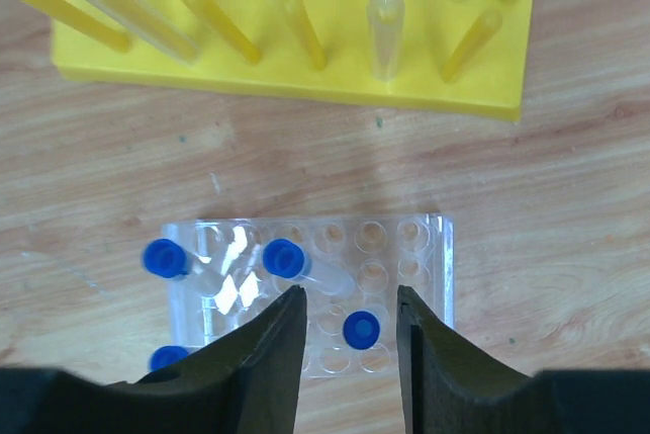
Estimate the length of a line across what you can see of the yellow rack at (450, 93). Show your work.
Physical span ≈ 22.9 cm
Opposite edges: (53, 61), (526, 61)
Span in the image = 526 − 53 = 473 px
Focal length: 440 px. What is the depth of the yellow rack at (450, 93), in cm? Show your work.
Distance = focal length × physical span / span in the image = 440 × 22.9 / 473 = 21.3 cm
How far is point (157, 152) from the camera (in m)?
0.23
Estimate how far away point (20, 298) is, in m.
0.24
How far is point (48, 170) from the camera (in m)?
0.23
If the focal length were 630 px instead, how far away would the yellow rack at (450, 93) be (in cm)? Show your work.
Distance = focal length × physical span / span in the image = 630 × 22.9 / 473 = 30.5 cm
